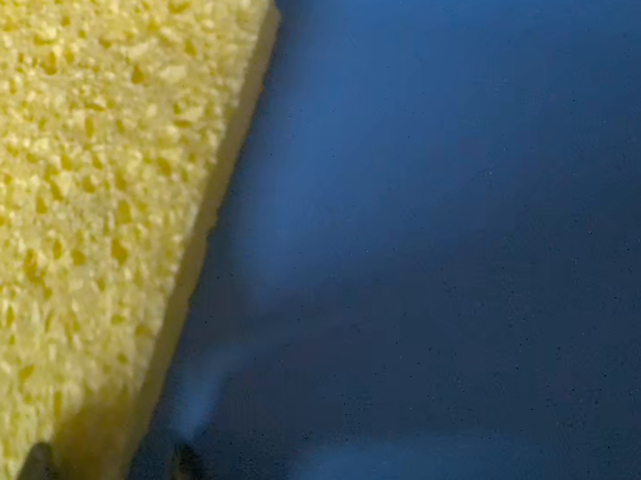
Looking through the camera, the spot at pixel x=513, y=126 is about 106 mm away.
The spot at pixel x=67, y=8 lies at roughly 96 mm from the camera.
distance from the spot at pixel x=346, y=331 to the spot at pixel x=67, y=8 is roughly 70 mm
